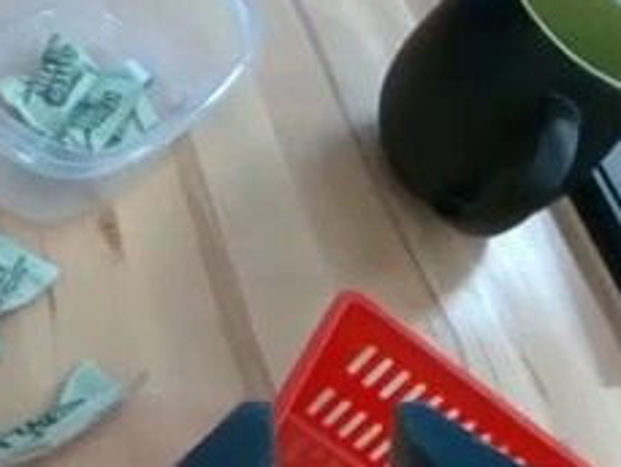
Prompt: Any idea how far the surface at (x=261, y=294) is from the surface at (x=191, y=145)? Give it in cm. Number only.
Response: 7.5

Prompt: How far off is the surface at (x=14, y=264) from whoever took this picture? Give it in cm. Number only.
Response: 28.5

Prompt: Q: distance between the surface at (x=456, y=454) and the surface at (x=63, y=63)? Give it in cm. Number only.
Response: 28.9

